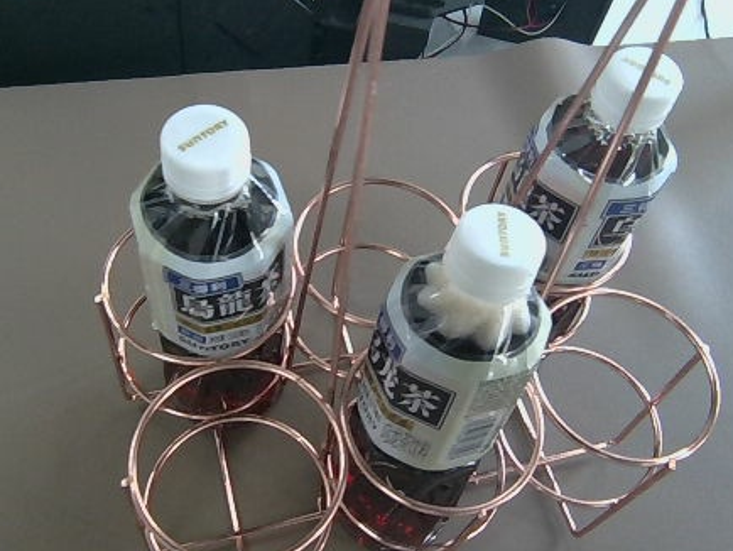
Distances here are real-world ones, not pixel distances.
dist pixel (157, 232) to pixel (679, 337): 36.1cm
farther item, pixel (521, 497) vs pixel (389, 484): Pixel (521, 497)
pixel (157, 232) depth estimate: 28.3cm
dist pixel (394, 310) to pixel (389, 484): 9.6cm
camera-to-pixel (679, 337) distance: 51.1cm
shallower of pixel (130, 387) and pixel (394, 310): Pixel (394, 310)
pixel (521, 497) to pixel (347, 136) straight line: 27.6cm
